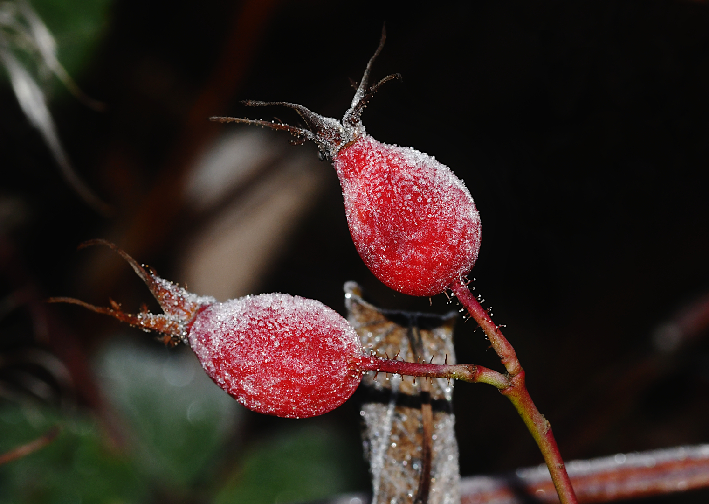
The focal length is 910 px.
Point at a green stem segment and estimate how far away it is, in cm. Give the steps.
Location: (434, 371)
Opposite edges: (353, 363), (510, 381)
Apparent size = √((510 − 353)² + (381 − 363)²) = 158 px
Real size ≈ 1.6 cm
Distance from the camera = focal length × real size ÷ apparent size = 910 × 1.6 ÷ 158 = 9.2 cm
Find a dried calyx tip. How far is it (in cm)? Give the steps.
Location: (321, 124)
Opposite edges: (210, 120), (401, 77)
Apparent size = √((401 − 210)² + (120 − 77)²) = 196 px
Real size ≈ 2.1 cm
Distance from the camera = focal length × real size ÷ apparent size = 910 × 2.1 ÷ 196 = 9.8 cm
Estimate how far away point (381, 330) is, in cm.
11.0
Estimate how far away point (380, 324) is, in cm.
11.0
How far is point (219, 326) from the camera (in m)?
0.093
